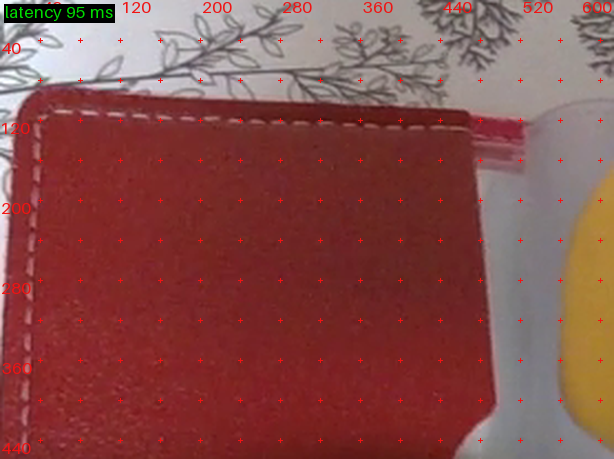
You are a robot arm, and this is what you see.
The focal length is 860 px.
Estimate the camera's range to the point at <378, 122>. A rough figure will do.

5 inches

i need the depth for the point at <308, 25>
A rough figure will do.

5 inches

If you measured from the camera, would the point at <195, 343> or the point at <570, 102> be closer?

the point at <195, 343>

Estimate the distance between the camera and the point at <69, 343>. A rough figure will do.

4 inches

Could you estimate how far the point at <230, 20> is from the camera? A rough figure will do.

5 inches

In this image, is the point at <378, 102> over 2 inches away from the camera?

yes

